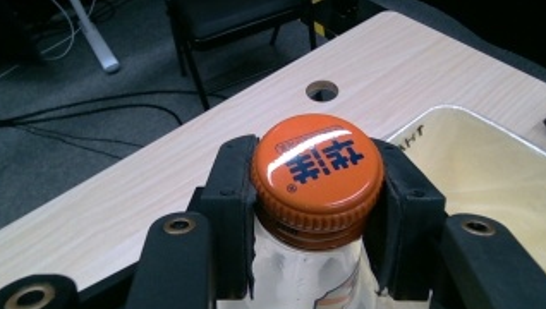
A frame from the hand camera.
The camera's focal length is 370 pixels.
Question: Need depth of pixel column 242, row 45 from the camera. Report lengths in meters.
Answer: Roughly 1.717 meters.

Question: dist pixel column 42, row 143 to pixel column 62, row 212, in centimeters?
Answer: About 118.3 centimeters.

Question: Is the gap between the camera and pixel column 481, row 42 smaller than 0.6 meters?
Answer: No.

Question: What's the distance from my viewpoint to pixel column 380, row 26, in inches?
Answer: It's 26.0 inches away.

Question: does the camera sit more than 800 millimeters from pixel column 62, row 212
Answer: No.

